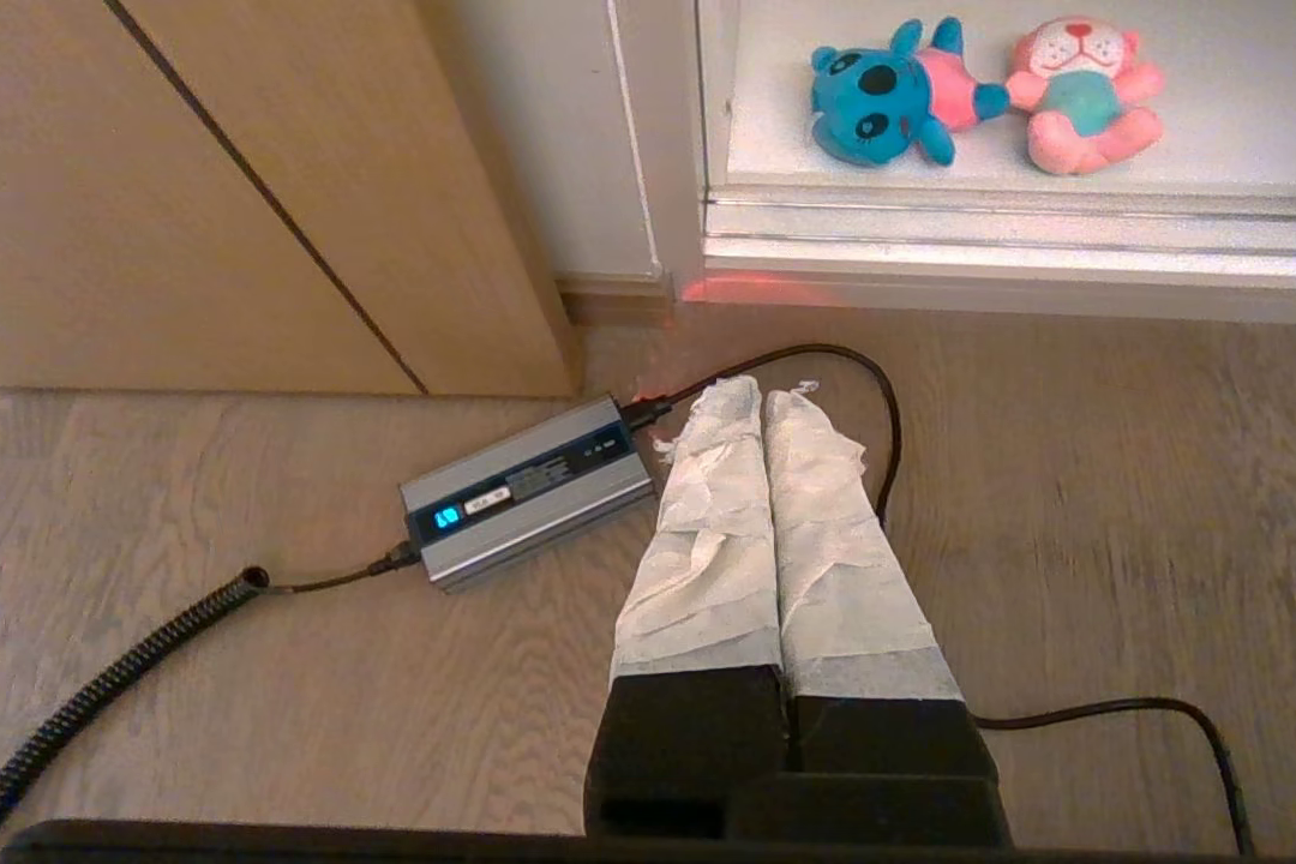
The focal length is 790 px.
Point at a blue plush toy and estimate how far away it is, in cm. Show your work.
Pixel: (899, 94)
Edge pixels: (813, 91), (1006, 91)
Span in pixels = 1006 - 813 = 193 px
Real span ≈ 19.6 cm
Distance = focal length * real span / span in pixels = 790 * 19.6 / 193 = 80.2 cm
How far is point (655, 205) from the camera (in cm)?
73.8
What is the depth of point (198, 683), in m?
0.75
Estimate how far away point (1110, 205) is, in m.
0.81
